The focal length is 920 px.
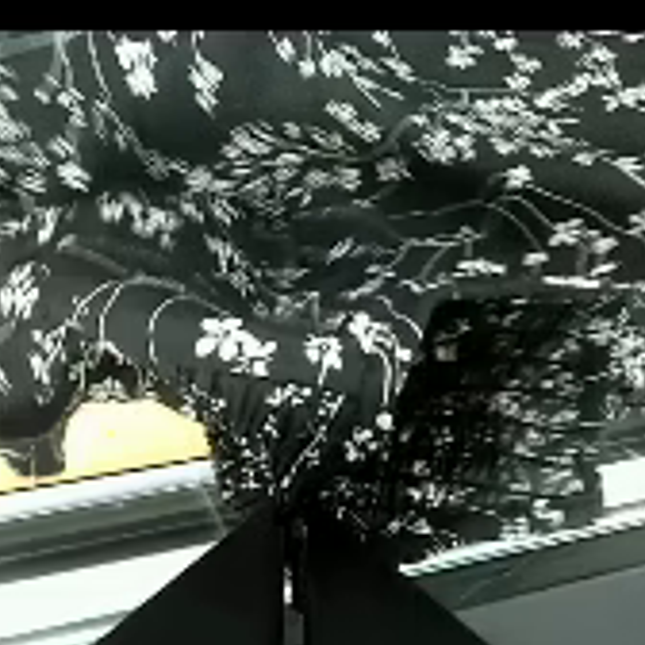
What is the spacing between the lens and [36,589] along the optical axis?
0.399 meters

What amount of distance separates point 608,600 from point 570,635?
0.090 ft

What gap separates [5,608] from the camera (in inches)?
15.58

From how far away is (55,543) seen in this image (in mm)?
397

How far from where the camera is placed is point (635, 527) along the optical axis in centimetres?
48.5

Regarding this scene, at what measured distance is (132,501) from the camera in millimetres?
404

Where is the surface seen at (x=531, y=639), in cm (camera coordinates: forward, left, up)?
(48.5, -11.1, -16.8)

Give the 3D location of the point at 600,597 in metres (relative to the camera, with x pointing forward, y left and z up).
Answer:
(0.490, -0.148, -0.146)

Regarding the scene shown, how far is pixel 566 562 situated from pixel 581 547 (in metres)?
0.011

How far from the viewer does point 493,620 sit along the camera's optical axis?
47.4cm

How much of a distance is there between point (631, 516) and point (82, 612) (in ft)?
0.919

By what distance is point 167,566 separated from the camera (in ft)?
1.375

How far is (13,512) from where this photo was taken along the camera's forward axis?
386 millimetres

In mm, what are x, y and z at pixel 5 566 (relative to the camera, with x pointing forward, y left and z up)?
(391, 138, -106)

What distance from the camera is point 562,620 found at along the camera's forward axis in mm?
487
